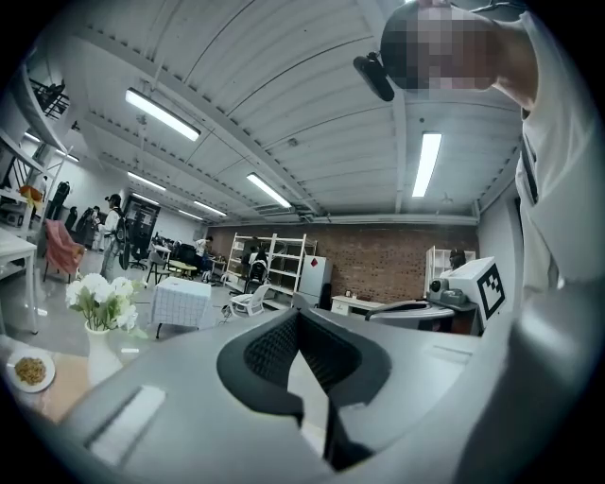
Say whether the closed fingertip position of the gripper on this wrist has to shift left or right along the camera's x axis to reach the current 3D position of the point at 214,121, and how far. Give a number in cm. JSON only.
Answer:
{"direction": "left", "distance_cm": 105.5}

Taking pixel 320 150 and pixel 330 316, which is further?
pixel 320 150

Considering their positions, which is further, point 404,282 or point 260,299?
point 404,282

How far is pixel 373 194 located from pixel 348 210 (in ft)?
3.137

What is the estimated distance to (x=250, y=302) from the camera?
1.845 metres

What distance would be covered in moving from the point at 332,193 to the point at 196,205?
4.642 meters

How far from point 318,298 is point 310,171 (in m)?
2.488

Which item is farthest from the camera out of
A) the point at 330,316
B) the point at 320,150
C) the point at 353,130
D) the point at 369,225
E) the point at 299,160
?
the point at 369,225

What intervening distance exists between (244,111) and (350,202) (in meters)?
2.720

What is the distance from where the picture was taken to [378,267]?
113.78 inches

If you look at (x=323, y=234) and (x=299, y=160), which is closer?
(x=299, y=160)

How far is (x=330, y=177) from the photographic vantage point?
2478 mm

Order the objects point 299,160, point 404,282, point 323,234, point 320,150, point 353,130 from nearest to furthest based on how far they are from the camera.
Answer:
point 353,130, point 320,150, point 299,160, point 404,282, point 323,234

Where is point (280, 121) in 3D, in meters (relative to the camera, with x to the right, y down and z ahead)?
(-0.227, -1.518, 1.526)

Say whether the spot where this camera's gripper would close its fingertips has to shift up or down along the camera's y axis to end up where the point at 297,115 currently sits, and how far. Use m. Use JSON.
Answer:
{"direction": "up", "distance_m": 1.551}

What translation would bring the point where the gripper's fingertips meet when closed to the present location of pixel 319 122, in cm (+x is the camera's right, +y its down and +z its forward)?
(26.3, -149.1, 134.7)

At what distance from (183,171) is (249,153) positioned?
1906 mm

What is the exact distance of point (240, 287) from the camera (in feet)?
12.886

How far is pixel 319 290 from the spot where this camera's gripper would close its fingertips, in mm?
2950

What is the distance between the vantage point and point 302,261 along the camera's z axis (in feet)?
10.767

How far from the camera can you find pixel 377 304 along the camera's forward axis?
2506mm

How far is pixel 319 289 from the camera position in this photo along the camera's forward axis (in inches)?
111.90

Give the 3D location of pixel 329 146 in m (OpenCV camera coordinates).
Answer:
(0.451, -1.322, 1.814)

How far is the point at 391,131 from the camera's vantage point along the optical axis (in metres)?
1.299

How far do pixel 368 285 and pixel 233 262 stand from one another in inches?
158.07

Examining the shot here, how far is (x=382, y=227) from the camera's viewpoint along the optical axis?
3081 mm

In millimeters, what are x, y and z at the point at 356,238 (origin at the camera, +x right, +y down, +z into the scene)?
(1418, -9, 3291)
